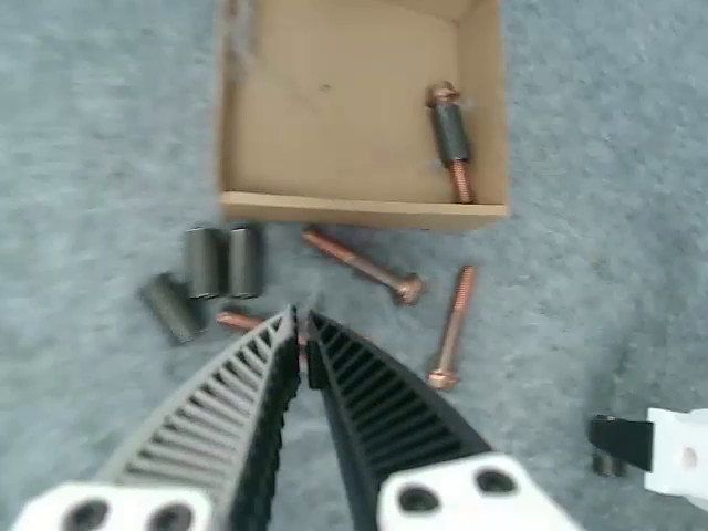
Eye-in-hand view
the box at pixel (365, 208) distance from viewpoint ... 236mm
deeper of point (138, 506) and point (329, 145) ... point (329, 145)
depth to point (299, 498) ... 244mm
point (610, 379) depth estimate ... 306mm
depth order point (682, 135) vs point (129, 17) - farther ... point (682, 135)
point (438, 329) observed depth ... 275mm
